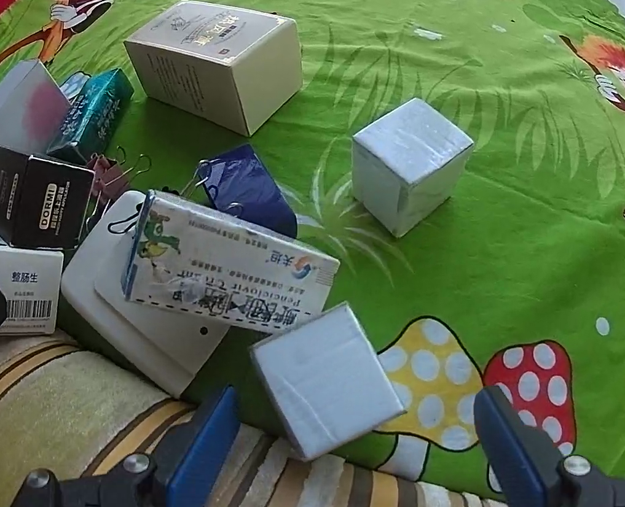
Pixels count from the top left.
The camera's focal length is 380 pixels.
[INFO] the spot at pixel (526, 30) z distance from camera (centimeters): 25.4
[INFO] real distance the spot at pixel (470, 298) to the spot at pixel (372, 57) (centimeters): 17.3
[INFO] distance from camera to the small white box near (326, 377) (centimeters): 10.7
